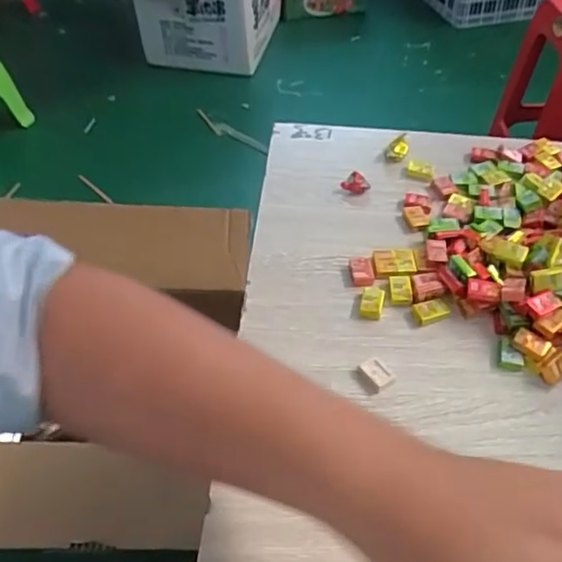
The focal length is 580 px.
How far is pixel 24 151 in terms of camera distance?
6.298ft

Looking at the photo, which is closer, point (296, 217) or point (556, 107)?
point (296, 217)

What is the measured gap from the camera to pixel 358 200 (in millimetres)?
563

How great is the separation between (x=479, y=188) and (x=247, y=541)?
1.273ft

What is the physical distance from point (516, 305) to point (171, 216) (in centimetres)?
64.7

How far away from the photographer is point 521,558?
7.08 inches

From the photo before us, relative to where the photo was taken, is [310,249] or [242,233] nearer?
[310,249]

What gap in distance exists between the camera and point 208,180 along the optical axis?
204.6 cm

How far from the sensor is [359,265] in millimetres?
494

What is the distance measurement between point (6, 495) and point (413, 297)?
551mm

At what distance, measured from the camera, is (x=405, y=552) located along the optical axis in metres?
0.20

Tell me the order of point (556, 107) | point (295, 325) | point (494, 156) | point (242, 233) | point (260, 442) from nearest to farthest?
point (260, 442)
point (295, 325)
point (494, 156)
point (242, 233)
point (556, 107)

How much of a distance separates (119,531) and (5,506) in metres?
0.14

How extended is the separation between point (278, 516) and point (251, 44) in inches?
75.88

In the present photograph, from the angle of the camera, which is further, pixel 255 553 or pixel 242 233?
pixel 242 233

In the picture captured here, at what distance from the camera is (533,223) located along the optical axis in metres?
0.50

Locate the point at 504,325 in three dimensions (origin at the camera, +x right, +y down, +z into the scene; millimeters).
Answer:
(178, 35, 441)

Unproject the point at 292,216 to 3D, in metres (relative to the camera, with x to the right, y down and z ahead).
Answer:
(0.013, -0.057, 0.544)

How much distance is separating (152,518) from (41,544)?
126 mm

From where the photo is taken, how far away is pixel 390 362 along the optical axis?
1.398 ft

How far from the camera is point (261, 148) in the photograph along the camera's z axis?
184.4 centimetres

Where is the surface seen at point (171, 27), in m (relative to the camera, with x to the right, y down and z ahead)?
(-0.349, -0.836, 2.100)

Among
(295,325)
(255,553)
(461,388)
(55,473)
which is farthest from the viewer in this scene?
(55,473)
